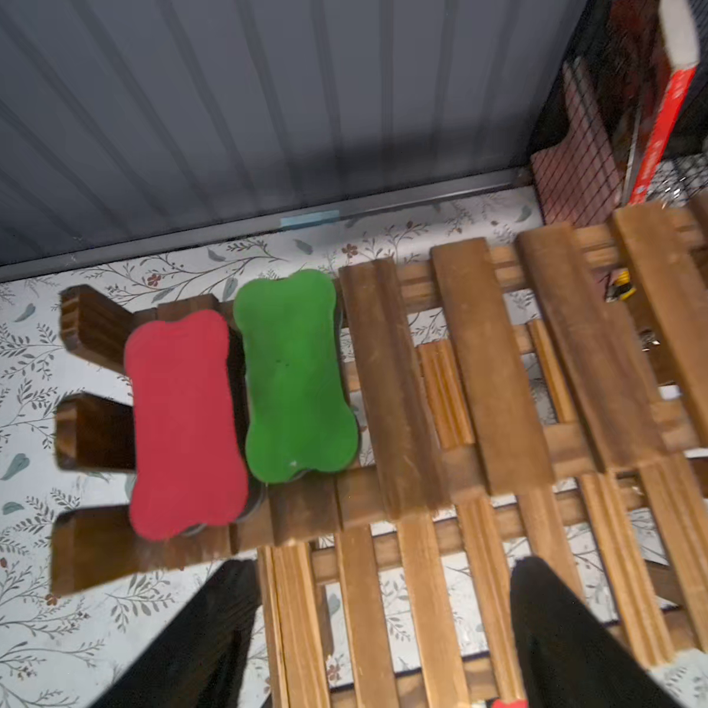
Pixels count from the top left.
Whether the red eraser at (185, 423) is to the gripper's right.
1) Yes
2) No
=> 2
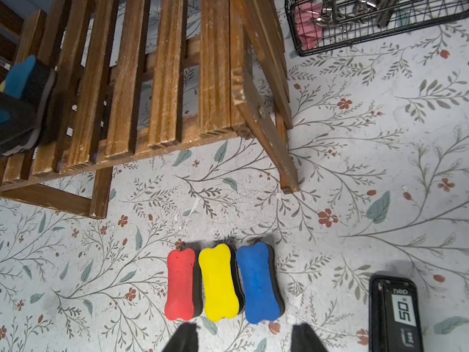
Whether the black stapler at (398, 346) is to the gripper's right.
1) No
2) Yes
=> 2
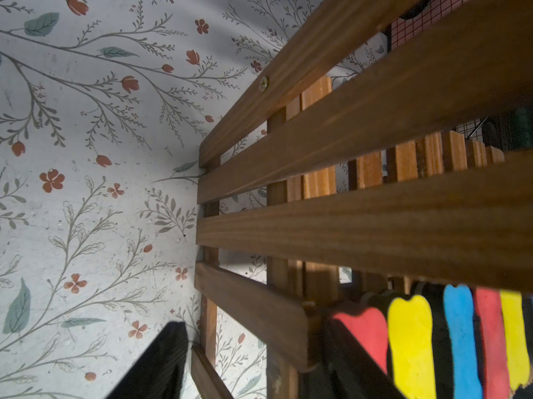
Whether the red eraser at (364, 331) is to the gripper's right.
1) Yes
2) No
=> 1
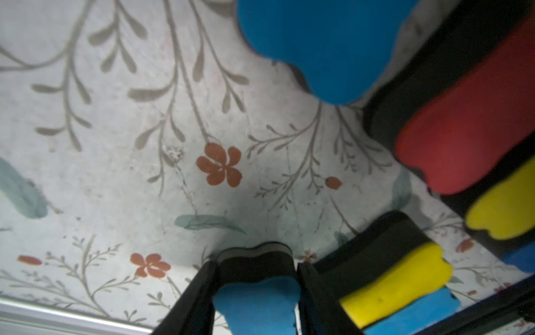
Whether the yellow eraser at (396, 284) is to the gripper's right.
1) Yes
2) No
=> 1
